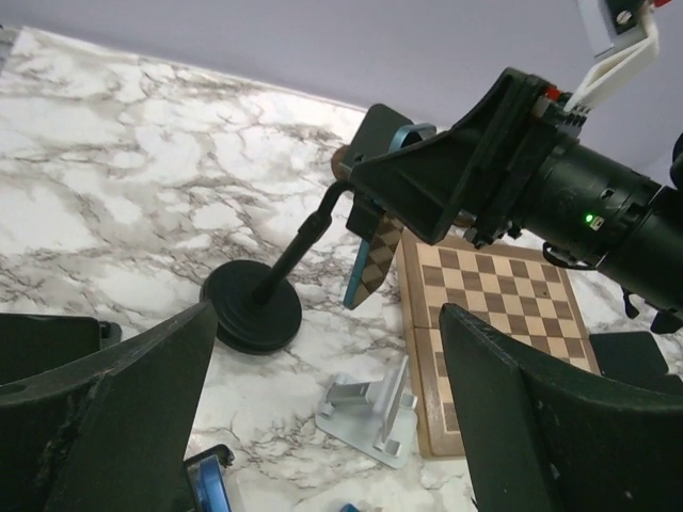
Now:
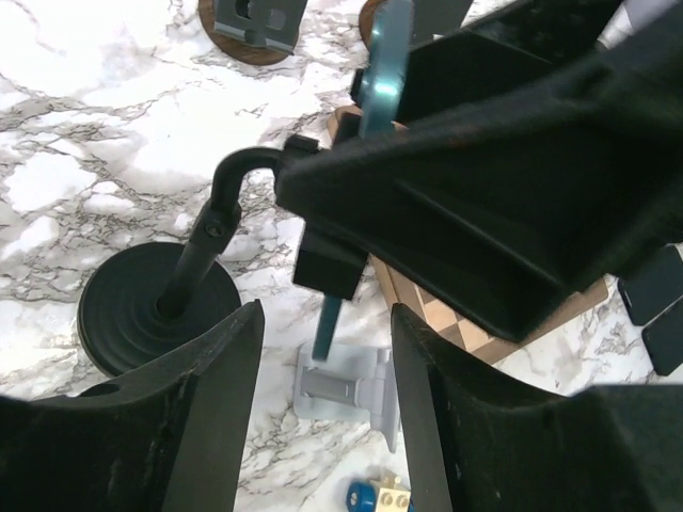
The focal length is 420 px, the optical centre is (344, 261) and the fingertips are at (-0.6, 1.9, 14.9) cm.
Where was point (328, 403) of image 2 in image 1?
[344, 422]
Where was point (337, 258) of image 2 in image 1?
[368, 211]
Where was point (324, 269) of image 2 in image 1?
[363, 218]
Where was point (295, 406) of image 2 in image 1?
[316, 417]
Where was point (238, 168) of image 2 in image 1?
[337, 188]
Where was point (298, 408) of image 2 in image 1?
[318, 418]
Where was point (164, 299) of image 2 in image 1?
[257, 291]
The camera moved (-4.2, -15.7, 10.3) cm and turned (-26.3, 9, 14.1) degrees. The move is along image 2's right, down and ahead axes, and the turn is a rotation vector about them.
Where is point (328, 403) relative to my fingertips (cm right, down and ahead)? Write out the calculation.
Match in image 1: (344, 422)
Lens distortion: small
Without the rotation = (344, 422) rotated by (26.3, -9, -14.1) degrees = (293, 227)
Shift in y = 227 - 403 = -176 px
Pixels from centre = 227 - 261 = -34 px
Depth = (focal length * move down - pixels from centre * move ahead) / shift = (420 * (-15.7) - (-34) * 10.3) / (-176) = (-6594 - (-350.2)) / (-176) = -6243.8 / (-176) = 35.5 cm
Right of the camera = (x - centre x) * depth / focal length = (328 - 344) * 35.5 / 420 = -1.4 cm
Down from the camera = (y - centre y) * depth / focal length = (403 - 261) * 35.5 / 420 = 12.0 cm
Offset = (right, down, depth) - fingertips = (-1.4, 12.0, 35.5) - (-0.6, 1.9, 14.9) = (-0.8, 10.1, 20.6) cm
If I closed now, would that point be between the fingertips? no
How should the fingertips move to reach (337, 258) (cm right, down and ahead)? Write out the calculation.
Match in image 1: (368, 211)
Lens distortion: small
Without the rotation = (368, 211) rotated by (26.3, -9, -14.1) degrees = (257, -8)
Shift in y = -8 - 258 = -266 px
Pixels from centre = -8 - 261 = -269 px
Depth = (focal length * move down - pixels from centre * move ahead) / shift = (420 * (-15.7) - (-269) * 10.3) / (-266) = (-6594 - (-2770.7)) / (-266) = -3823.3 / (-266) = 14.4 cm
Right of the camera = (x - centre x) * depth / focal length = (337 - 344) * 14.4 / 420 = -0.2 cm
Down from the camera = (y - centre y) * depth / focal length = (258 - 261) * 14.4 / 420 = -0.1 cm
Offset = (right, down, depth) - fingertips = (-0.2, -0.1, 14.4) - (-0.6, 1.9, 14.9) = (0.4, -2.0, -0.5) cm
If I closed now, would that point be between the fingertips? maybe
